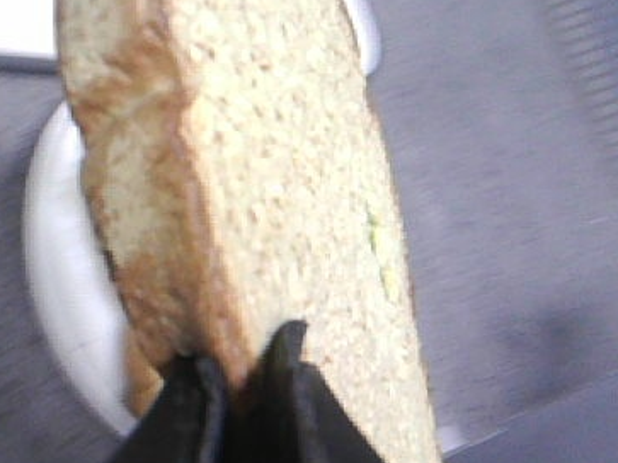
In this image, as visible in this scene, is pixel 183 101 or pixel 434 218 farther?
pixel 434 218

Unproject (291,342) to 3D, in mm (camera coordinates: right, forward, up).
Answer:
(-3, 122, -16)

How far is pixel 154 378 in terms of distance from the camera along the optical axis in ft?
0.96

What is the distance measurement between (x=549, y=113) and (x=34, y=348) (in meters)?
0.46

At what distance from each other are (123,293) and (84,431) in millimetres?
188

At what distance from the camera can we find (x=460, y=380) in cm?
44.2

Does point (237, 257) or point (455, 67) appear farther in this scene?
point (455, 67)

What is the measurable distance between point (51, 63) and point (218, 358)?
10.10 inches

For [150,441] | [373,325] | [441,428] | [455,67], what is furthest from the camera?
[455,67]

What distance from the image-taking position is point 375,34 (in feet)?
1.69

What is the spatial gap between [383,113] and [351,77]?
331mm

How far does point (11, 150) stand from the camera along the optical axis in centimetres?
31.5

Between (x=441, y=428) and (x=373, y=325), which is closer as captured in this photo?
(x=373, y=325)

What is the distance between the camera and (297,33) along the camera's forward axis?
0.15 meters

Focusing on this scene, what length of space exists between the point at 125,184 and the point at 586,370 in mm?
465

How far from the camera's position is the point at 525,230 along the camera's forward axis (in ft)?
1.79

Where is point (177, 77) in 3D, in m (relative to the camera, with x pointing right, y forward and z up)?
(-0.018, 0.113, 0.021)

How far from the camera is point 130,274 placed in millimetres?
119

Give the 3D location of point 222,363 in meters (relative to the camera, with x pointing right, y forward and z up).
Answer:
(-0.012, 0.116, -0.018)

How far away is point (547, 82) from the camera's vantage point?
2.149 ft

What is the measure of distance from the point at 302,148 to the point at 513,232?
41.4 centimetres

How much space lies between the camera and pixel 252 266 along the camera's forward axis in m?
0.12

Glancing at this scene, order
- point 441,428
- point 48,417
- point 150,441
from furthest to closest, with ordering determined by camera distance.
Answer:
point 441,428, point 48,417, point 150,441
